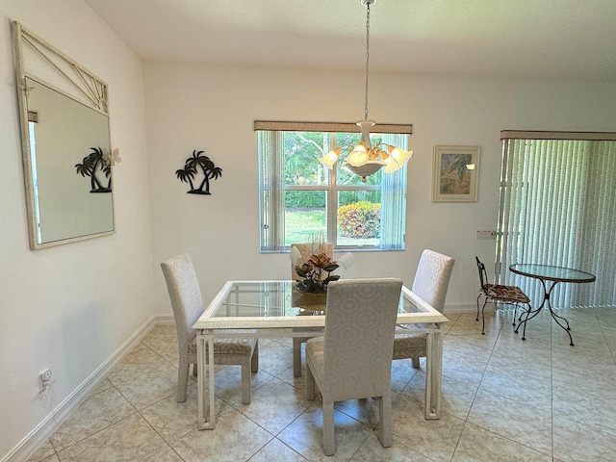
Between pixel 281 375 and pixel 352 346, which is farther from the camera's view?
pixel 281 375

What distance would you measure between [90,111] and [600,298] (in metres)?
5.85

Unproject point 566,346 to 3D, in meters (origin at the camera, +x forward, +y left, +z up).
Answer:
(2.93, -2.47, -1.11)

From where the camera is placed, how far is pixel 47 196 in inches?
71.9

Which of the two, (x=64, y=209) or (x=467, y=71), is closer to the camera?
(x=64, y=209)

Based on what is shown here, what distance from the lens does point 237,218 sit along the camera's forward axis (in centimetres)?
346

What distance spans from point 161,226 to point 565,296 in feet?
16.4

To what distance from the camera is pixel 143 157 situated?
127 inches

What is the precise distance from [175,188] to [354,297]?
2618mm

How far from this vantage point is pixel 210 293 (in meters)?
3.51

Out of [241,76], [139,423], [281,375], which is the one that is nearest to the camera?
[139,423]

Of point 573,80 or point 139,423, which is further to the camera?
point 573,80

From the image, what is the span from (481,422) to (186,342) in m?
1.94

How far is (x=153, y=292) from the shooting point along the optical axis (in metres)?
3.41

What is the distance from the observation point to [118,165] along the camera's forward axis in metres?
2.71

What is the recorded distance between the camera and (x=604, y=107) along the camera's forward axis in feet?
12.0

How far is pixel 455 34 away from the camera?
2.61m

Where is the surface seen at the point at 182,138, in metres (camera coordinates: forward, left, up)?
(3.30, 1.35, 1.00)

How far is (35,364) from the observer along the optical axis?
1732 millimetres

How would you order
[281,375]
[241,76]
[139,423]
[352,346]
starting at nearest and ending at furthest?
1. [352,346]
2. [139,423]
3. [281,375]
4. [241,76]

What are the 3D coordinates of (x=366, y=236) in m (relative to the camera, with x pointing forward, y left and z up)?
(3.73, -0.71, -0.06)

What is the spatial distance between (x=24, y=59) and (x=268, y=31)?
1.69 m

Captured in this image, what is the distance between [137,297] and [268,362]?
1.48 metres
